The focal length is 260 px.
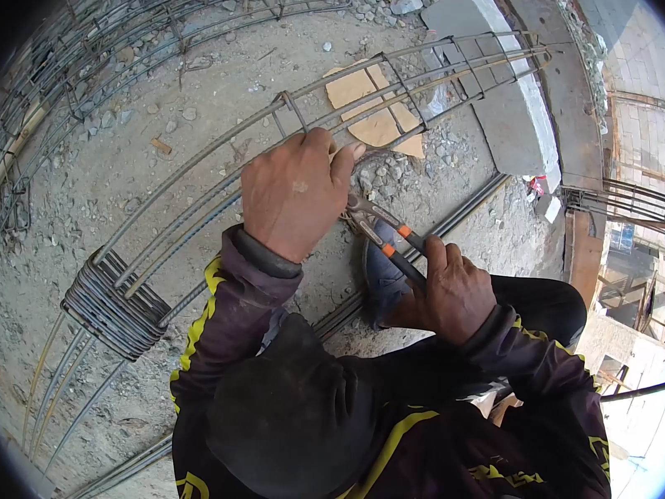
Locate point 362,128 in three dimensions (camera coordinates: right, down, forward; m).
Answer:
(0.066, -0.273, 0.529)

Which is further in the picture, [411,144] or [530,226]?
[530,226]

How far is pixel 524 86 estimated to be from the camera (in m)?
0.431

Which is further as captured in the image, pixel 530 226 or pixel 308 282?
pixel 530 226

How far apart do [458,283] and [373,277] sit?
0.963 ft

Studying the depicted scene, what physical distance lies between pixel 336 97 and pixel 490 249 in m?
0.728

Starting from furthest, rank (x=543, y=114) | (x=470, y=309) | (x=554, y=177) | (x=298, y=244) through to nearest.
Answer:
(x=554, y=177) → (x=543, y=114) → (x=470, y=309) → (x=298, y=244)

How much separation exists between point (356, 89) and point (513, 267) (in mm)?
936

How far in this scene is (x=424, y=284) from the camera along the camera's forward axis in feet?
0.921

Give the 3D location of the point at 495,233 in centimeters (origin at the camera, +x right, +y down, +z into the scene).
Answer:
(58.7, -6.2, 79.2)

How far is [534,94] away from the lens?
456mm

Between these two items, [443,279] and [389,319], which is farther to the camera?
[389,319]

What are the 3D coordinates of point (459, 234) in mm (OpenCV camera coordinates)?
(382, -47, 706)

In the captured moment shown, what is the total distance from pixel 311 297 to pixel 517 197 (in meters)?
0.880

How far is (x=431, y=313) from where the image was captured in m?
0.265

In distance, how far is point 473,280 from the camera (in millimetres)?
245

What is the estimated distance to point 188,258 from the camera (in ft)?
1.468

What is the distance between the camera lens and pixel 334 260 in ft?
1.877

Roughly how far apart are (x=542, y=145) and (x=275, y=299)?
0.788 meters

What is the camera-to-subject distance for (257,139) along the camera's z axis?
0.452m

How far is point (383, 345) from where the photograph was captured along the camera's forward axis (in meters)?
0.676

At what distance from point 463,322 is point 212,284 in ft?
0.829

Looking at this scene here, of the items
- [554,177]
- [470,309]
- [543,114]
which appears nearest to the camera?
[470,309]
